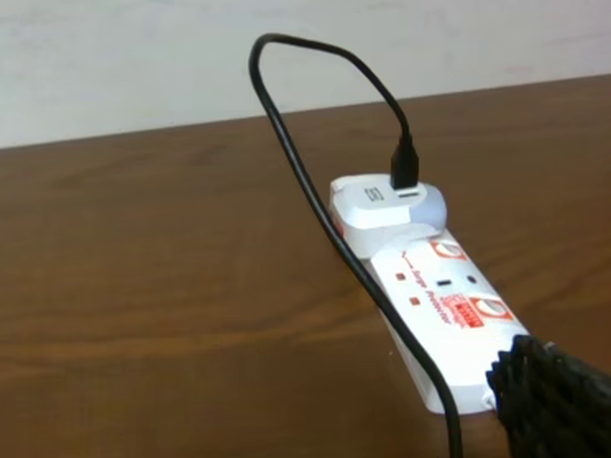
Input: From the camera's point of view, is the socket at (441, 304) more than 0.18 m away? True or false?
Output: True.
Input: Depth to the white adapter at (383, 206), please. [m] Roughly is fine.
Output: ~0.37 m.
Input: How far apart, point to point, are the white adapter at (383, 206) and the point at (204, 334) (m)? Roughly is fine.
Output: ~0.15 m.
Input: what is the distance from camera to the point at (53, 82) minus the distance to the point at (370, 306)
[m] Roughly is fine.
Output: ~0.19 m.
